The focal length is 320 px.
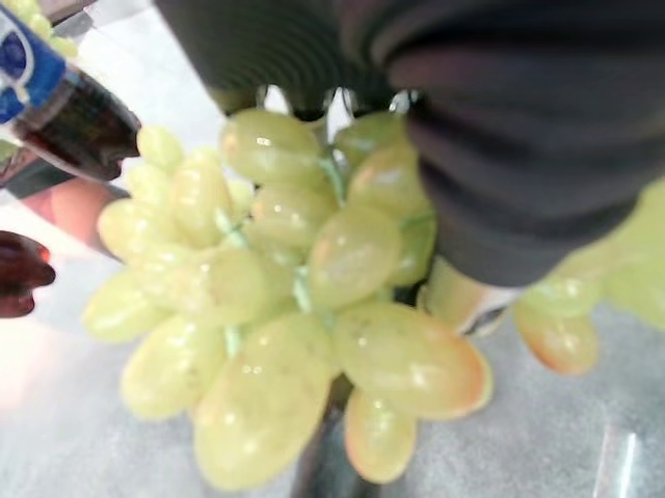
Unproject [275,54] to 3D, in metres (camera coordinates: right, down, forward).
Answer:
(-0.013, -0.043, 0.065)

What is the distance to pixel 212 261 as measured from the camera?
0.087 m

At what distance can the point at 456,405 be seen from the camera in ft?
0.251

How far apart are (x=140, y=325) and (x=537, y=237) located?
0.102 metres

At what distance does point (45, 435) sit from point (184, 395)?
32.72 inches

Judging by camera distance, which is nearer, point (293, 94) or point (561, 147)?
point (561, 147)

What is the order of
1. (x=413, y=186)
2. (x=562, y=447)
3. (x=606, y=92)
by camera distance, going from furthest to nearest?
1. (x=562, y=447)
2. (x=413, y=186)
3. (x=606, y=92)

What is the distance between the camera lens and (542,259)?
0.200ft

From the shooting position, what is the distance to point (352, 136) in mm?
98

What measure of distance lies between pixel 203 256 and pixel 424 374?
0.214 feet

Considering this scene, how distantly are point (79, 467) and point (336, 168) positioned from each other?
782 mm

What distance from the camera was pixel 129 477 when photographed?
0.546m

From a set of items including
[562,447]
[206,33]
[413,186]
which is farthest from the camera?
[562,447]

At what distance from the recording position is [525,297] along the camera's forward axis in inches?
4.05

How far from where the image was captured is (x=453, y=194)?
0.201ft

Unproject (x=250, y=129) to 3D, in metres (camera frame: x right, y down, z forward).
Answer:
(-0.023, -0.037, 0.087)

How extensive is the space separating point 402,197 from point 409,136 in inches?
0.89

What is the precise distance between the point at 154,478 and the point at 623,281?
67.4 centimetres

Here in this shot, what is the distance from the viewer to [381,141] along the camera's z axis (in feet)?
0.307

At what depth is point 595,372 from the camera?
1.390 ft

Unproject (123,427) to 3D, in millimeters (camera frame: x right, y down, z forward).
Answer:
(-385, 285, 583)

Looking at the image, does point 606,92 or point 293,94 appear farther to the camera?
point 293,94

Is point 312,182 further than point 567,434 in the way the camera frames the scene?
No
